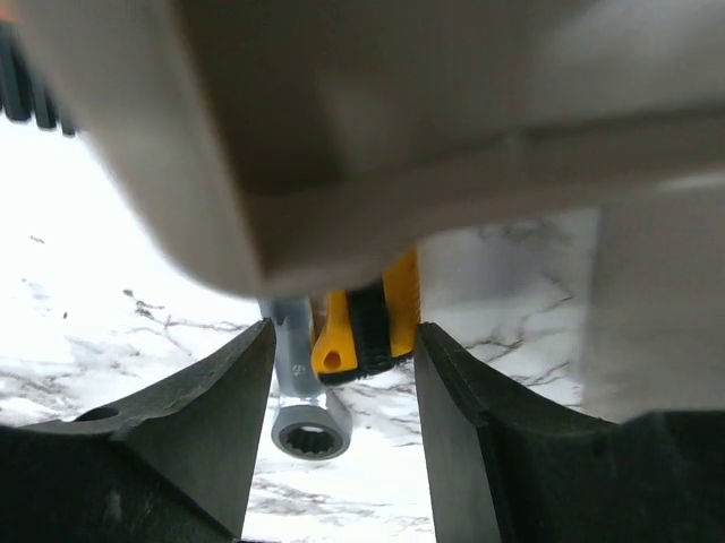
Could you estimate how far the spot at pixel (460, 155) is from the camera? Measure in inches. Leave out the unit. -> 5.0
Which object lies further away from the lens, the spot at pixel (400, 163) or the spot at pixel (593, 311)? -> spot at pixel (593, 311)
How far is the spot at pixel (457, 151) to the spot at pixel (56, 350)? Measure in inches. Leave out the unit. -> 7.0
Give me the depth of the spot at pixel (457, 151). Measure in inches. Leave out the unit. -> 4.9
